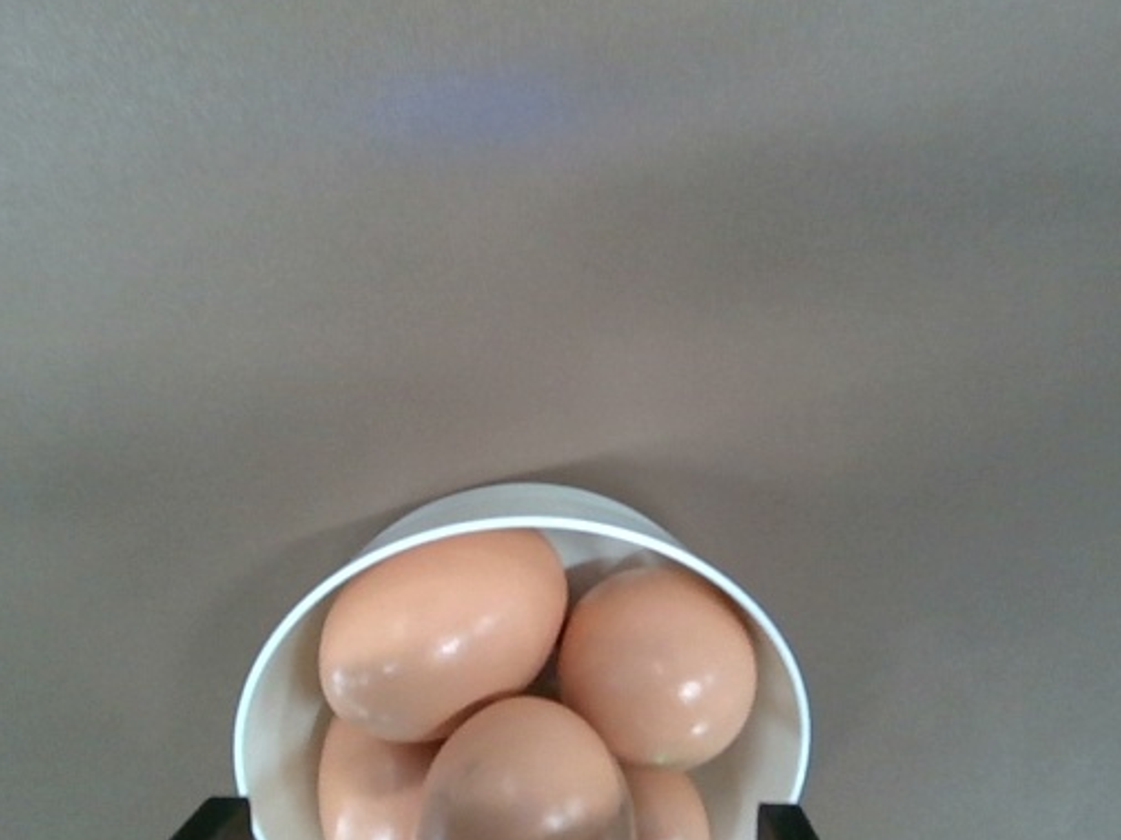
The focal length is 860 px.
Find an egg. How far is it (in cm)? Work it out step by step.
Location: (441, 628)
Edges: (326, 700), (558, 560)
Size in the image = √((558 − 326)² + (700 − 560)²) = 271 px
Real size ≈ 5.5 cm
Depth = focal length × real size / size in the image = 860 × 5.5 / 271 = 17.5 cm
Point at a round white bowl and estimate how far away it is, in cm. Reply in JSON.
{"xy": [280, 794], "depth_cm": 18.8}
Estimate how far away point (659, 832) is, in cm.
18.4
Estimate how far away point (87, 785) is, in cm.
22.9
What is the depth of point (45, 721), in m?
0.220
